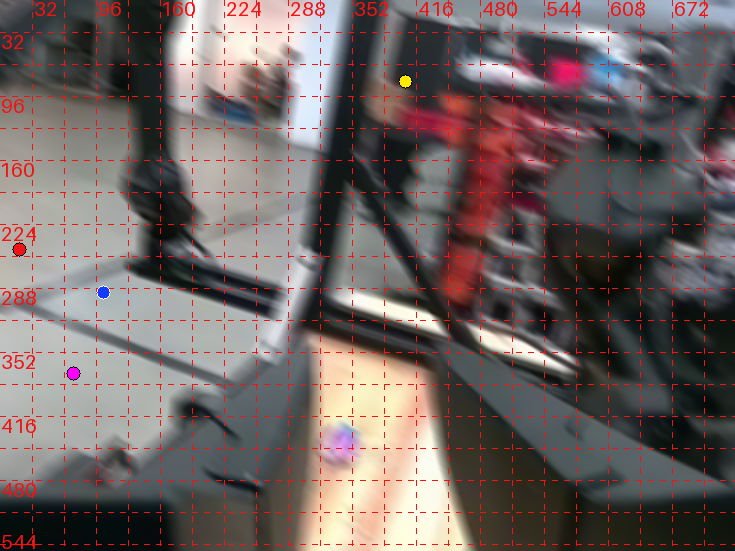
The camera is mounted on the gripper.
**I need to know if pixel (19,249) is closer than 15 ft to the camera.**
Yes.

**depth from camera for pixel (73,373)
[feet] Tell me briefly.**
The camera is 6.3 ft from pixel (73,373).

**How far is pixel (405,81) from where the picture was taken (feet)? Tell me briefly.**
Maybe 12.1 ft.

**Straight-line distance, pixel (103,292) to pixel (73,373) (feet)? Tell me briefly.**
That's roughly 2.1 ft.

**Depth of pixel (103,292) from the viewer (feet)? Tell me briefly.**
Roughly 8.1 ft from the viewpoint.

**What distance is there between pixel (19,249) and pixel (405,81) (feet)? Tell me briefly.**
Approximately 7.9 ft.

